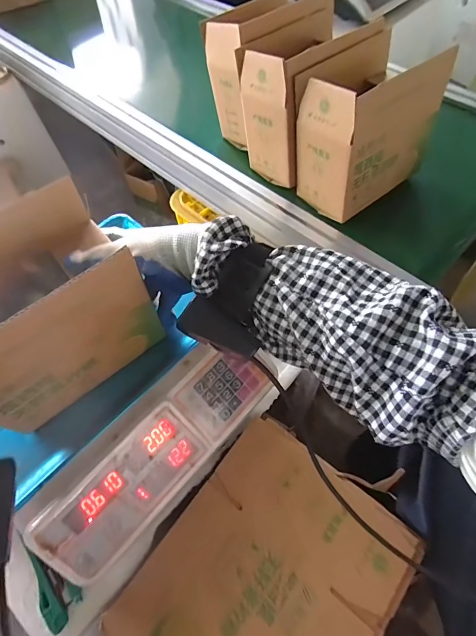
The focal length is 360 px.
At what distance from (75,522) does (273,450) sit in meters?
0.23

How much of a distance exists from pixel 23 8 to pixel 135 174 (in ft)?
1.96

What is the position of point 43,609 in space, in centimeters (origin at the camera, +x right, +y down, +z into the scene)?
(-20.5, 30.7, 37.9)

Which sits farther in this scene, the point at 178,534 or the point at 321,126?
the point at 321,126

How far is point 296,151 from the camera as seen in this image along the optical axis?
0.52 metres

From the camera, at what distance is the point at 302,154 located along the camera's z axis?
0.52 metres

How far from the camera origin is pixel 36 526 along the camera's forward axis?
36.2 cm

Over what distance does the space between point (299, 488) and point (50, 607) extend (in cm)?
29.3

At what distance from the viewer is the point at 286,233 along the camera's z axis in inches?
22.64

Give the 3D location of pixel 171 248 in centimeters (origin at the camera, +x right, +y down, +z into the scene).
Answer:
(-5.7, -5.9, 30.6)

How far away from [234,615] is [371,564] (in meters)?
0.15

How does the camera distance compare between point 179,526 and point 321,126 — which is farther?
point 321,126

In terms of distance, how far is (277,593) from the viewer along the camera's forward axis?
0.37m

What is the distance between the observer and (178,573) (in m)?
0.39

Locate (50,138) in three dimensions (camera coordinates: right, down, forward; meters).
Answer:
(-0.595, -0.567, 1.137)

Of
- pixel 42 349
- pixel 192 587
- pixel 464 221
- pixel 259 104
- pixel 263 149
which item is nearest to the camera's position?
pixel 42 349

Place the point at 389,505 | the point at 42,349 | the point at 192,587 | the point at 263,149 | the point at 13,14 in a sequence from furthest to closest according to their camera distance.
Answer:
the point at 13,14, the point at 263,149, the point at 389,505, the point at 192,587, the point at 42,349

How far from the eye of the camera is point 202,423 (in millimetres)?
438

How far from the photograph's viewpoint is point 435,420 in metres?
0.23

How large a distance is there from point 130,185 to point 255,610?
3.536 feet

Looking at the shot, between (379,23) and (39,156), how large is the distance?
1.04 meters

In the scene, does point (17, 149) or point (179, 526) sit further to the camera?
point (17, 149)

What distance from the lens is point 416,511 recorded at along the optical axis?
38.3 cm
